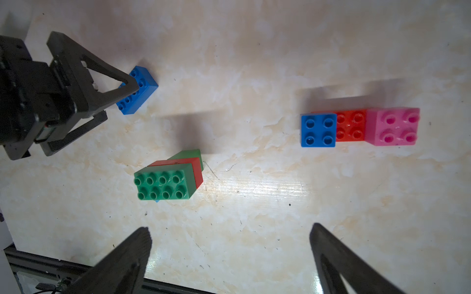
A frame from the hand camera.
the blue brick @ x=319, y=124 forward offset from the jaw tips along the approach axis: 10 centimeters
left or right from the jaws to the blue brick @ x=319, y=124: Right
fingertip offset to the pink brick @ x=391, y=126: 15 centimeters to the right / 3 centimeters up / 8 centimeters forward
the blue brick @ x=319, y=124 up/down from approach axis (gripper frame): 3 centimeters up
